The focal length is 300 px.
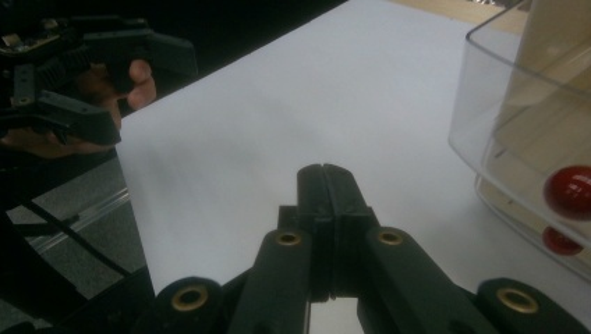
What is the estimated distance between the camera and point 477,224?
0.771 ft

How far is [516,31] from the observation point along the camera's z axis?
135mm

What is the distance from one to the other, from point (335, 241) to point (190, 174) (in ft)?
0.98

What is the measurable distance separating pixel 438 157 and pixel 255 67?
0.31m

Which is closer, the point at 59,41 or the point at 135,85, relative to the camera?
the point at 59,41

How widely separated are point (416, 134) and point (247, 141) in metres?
0.19

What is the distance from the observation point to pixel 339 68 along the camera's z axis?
420 mm

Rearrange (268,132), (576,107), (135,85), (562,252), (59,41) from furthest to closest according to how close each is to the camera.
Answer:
(268,132)
(135,85)
(59,41)
(562,252)
(576,107)

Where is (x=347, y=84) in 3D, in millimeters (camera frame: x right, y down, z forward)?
(69, -108, 394)

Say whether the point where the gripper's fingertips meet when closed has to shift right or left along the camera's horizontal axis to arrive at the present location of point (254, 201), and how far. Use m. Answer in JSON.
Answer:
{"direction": "left", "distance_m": 0.049}

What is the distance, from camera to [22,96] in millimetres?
168

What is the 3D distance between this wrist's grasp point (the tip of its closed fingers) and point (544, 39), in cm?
14.1

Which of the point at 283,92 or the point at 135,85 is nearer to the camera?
the point at 135,85

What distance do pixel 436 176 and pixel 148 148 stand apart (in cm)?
34.8

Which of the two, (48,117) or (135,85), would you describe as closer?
(48,117)

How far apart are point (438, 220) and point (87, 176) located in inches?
64.87

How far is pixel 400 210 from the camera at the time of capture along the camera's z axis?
0.26 meters

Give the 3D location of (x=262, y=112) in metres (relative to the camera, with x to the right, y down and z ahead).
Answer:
(-0.042, -0.071, 0.395)

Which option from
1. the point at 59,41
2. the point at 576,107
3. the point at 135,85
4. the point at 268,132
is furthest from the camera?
the point at 268,132

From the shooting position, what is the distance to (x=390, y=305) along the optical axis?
0.184 ft

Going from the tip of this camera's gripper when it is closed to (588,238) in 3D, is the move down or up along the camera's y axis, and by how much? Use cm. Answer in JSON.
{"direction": "down", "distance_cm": 1.9}

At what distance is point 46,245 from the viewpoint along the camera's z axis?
4.142 ft

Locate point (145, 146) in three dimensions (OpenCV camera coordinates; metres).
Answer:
(-0.199, -0.027, 0.403)

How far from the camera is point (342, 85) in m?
0.39

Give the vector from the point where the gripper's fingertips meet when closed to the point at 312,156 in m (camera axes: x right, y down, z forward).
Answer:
(0.010, -0.017, 0.211)

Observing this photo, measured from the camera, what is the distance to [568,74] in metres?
0.17

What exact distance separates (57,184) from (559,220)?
1.53 meters
